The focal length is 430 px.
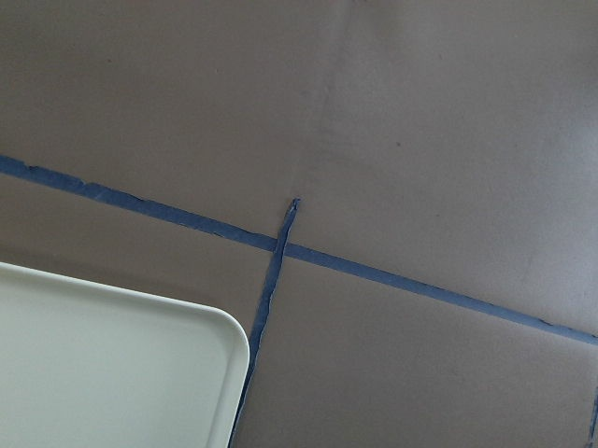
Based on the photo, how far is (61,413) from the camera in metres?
0.257

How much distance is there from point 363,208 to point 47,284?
0.225 m

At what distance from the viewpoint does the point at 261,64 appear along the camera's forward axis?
1.027ft

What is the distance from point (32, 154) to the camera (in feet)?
0.835

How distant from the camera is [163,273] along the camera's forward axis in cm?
28.3

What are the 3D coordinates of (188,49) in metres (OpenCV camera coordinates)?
(-0.075, -0.119, 0.292)

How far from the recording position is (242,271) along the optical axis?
30.5 cm

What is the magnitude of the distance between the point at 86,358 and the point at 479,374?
32.7 cm

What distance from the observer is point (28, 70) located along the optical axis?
254mm

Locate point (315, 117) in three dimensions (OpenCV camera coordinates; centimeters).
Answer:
(1.2, -8.3, 33.0)

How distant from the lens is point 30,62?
0.254m

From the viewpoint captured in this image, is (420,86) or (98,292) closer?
(98,292)

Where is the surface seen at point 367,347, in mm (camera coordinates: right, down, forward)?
(54, 97, 347)

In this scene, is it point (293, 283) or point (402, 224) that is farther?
point (402, 224)

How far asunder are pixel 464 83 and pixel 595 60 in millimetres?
198

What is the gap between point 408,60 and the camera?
0.366 m

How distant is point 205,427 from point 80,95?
228mm

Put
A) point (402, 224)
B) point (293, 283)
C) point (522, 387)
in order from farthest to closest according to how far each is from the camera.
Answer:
point (522, 387), point (402, 224), point (293, 283)

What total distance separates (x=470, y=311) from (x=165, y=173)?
28.7 centimetres

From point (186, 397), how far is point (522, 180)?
35.8 centimetres

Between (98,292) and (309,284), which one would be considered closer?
(98,292)

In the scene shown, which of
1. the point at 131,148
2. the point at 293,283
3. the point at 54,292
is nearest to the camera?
the point at 54,292

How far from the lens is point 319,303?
0.330 m
